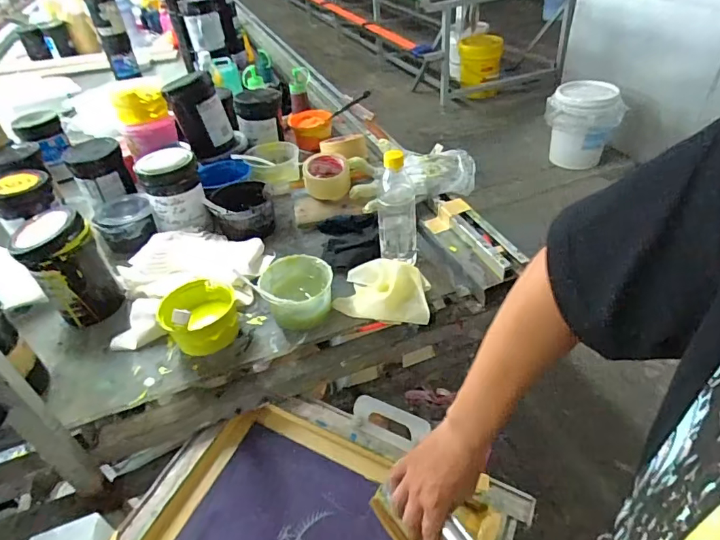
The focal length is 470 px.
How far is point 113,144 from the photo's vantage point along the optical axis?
3.478ft

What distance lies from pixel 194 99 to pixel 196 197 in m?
0.28

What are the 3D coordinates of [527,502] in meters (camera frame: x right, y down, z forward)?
(0.228, 0.316, 0.648)

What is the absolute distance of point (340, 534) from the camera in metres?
0.66

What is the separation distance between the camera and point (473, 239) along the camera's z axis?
0.86 metres

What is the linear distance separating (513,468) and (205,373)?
103.7 centimetres

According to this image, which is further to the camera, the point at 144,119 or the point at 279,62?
the point at 279,62

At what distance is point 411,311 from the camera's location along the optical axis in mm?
773

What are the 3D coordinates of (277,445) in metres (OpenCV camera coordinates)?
(-0.131, 0.277, 0.754)

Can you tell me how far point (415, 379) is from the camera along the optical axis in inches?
33.08

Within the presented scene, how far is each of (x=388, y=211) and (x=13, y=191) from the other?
723 millimetres

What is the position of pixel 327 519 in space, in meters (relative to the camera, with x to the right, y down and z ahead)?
(-0.046, 0.350, 0.668)

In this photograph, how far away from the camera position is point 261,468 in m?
0.73

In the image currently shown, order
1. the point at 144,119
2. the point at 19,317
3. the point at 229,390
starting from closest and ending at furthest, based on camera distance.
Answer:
the point at 229,390 → the point at 19,317 → the point at 144,119

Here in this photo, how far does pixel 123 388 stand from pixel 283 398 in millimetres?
241

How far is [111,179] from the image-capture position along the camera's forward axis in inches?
41.17

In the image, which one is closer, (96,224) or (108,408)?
(108,408)

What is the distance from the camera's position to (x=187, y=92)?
106.3cm

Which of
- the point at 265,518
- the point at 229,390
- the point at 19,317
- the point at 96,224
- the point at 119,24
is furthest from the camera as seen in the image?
the point at 119,24

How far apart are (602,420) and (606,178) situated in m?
1.42

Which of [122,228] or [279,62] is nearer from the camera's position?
[122,228]

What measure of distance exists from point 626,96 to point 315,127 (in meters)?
1.79

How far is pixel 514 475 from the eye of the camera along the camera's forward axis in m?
1.38
